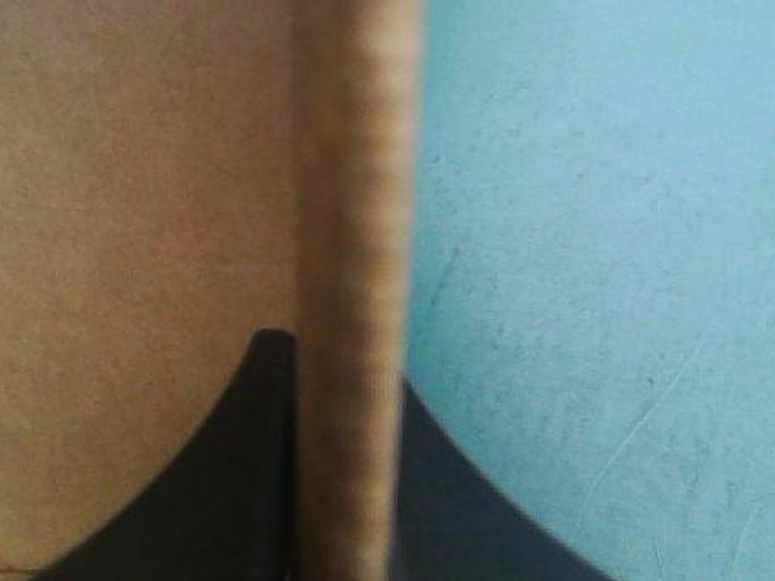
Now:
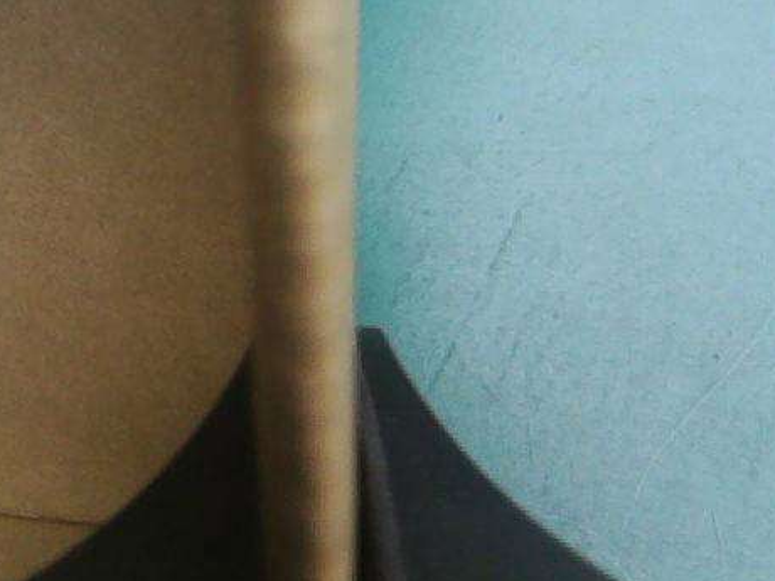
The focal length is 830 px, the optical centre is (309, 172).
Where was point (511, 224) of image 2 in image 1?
[449, 260]
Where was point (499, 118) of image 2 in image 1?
[435, 158]
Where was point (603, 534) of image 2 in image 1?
hidden
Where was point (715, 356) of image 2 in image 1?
[650, 380]
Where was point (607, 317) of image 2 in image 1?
[543, 346]
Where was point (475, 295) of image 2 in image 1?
[416, 331]
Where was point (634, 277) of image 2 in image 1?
[568, 305]
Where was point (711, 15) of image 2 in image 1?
[635, 49]
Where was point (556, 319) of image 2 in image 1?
[494, 350]
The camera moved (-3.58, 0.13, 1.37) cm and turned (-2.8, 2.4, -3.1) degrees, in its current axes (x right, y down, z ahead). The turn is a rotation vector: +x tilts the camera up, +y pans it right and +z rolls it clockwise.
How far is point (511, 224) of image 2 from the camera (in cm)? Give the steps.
Match in image 1: (449, 260)
Lens distortion: small
Without the rotation = (449, 260) rotated by (2.8, -2.4, 3.1) degrees = (409, 225)
Shift in x = 409 - 511 = -102 px
Pixels from centre = 409 - 309 = 100 px
Depth = (focal length * move right - pixels from centre * move ahead) / shift = (830 * (-3.58) - 100 * 1.37) / (-102) = (-2971.4 - 137) / (-102) = -3108.4 / (-102) = 30.5 cm
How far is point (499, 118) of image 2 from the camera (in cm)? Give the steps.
Match in image 1: (435, 158)
Lens distortion: small
Without the rotation = (435, 158) rotated by (2.8, -2.4, 3.1) degrees = (402, 123)
Shift in x = 402 - 499 = -97 px
Pixels from centre = 402 - 309 = 93 px
Depth = (focal length * move right - pixels from centre * move ahead) / shift = (830 * (-3.58) - 93 * 1.37) / (-97) = (-2971.4 - 127.41) / (-97) = -3098.81 / (-97) = 31.9 cm
